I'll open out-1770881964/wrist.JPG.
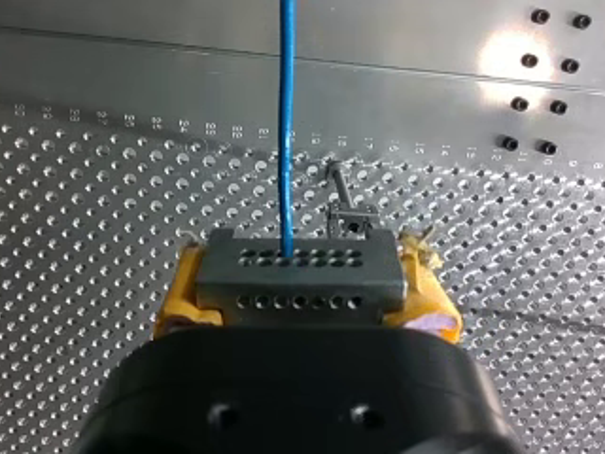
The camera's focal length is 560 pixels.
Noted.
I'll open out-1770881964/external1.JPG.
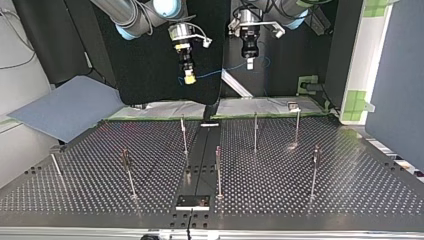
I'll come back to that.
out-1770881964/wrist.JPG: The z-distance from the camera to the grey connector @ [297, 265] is 12 centimetres.
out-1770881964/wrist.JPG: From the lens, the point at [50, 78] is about 41 centimetres away.
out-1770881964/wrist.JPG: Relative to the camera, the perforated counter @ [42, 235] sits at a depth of 46 centimetres.
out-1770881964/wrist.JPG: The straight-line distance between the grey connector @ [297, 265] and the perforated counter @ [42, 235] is 39 centimetres.
